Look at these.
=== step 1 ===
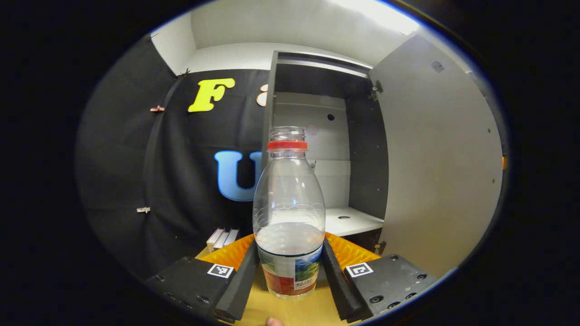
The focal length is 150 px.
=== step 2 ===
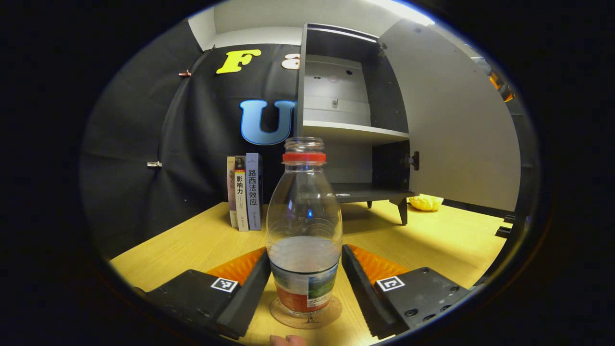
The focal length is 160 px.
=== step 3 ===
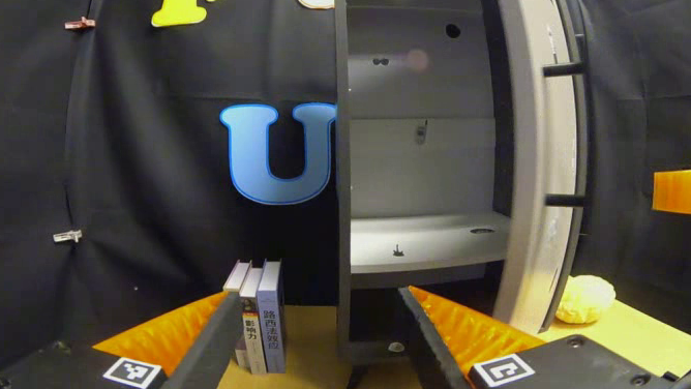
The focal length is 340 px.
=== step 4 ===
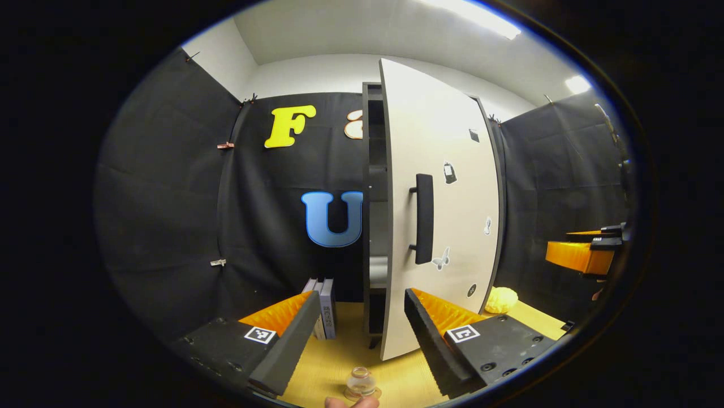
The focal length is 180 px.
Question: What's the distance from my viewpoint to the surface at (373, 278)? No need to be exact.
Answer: 42 cm

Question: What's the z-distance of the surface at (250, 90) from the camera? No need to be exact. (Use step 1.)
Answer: 81 cm

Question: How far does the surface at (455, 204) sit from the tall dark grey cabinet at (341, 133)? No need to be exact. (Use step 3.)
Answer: 44 cm

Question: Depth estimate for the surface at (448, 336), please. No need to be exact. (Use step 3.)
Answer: 12 cm

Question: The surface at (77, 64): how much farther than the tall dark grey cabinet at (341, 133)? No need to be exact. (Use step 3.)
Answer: 27 cm

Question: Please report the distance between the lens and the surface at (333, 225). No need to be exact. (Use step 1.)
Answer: 39 cm

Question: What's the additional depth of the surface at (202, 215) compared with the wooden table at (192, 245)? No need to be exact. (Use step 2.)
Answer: 22 cm

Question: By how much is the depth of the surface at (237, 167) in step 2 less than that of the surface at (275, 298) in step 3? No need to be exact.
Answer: 15 cm

